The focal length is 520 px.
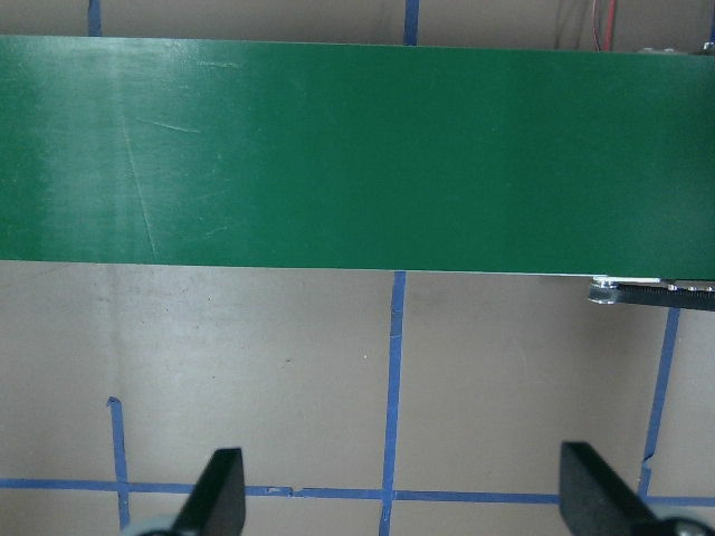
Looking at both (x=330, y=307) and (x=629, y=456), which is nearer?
(x=330, y=307)

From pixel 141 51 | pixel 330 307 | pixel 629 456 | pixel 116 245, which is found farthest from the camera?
pixel 629 456

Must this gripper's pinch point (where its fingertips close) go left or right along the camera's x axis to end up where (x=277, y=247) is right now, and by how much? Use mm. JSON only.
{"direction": "left", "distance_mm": 70}

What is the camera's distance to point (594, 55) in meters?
0.329

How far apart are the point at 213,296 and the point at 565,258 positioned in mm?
280

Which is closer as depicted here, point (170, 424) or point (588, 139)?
point (588, 139)

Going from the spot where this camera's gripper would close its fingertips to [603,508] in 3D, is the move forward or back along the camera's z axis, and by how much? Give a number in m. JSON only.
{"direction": "back", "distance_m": 0.041}

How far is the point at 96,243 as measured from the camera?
1.167 feet

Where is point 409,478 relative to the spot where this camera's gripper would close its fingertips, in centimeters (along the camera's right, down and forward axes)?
(3.1, 13.7, 31.5)

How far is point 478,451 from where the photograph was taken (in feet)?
1.540

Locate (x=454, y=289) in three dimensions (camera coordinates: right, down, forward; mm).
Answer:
(76, 22, 437)

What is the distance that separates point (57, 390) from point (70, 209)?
0.195m

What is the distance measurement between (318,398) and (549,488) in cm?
23.0

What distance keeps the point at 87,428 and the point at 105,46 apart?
327 mm

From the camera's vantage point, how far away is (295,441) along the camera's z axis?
46.7 centimetres

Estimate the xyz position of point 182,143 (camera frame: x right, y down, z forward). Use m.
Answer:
(-0.121, -0.080, 0.343)

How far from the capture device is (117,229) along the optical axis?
0.354 meters

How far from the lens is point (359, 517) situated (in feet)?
1.587

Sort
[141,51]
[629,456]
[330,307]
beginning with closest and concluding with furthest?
[141,51] → [330,307] → [629,456]

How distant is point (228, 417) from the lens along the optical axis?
18.17 inches

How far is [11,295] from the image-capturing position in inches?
17.17

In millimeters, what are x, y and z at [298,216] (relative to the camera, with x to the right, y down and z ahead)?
(-45, -33, 352)

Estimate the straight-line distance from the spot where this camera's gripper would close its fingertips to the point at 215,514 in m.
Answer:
0.062

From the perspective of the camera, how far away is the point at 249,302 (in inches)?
17.28

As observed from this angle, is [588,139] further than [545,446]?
No

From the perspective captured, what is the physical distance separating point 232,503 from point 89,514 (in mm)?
450

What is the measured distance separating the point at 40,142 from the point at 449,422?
1.271ft
